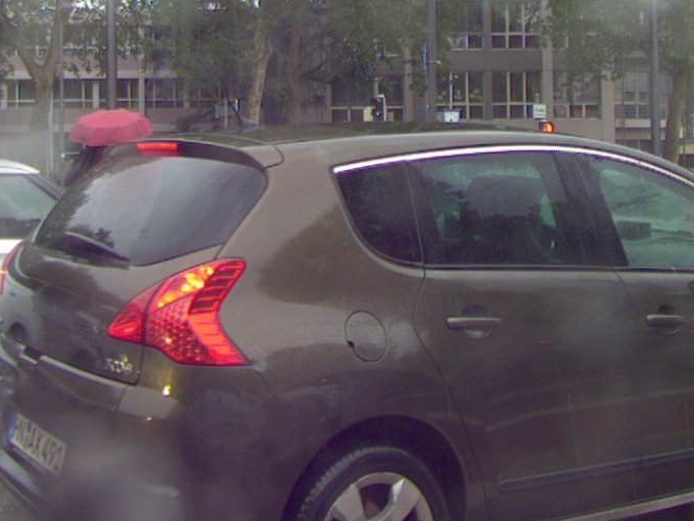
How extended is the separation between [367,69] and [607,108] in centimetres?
1705

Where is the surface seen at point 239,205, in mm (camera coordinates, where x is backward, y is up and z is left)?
(-3056, 157, 326)

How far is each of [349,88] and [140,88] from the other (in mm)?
14480

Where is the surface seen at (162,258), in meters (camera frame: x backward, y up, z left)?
(-2.86, 0.00, 0.53)

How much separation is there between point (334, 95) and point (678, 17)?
72.6 feet

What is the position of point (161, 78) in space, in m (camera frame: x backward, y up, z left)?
(-54.77, 9.59, 10.26)

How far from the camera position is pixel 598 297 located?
12.4 feet

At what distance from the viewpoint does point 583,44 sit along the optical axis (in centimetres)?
4533

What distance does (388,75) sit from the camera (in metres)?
55.1

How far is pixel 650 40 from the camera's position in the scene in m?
44.6

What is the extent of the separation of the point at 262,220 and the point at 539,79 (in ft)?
199

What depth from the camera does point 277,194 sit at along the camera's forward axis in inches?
122

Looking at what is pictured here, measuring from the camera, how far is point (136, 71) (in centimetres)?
5948

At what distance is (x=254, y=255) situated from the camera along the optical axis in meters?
2.98

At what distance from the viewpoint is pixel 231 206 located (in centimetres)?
295

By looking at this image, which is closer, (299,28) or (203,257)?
(203,257)

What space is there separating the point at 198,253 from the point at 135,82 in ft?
194

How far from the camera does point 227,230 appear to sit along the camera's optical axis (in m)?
3.01

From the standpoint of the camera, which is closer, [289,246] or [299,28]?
[289,246]

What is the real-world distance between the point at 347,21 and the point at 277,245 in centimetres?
3841
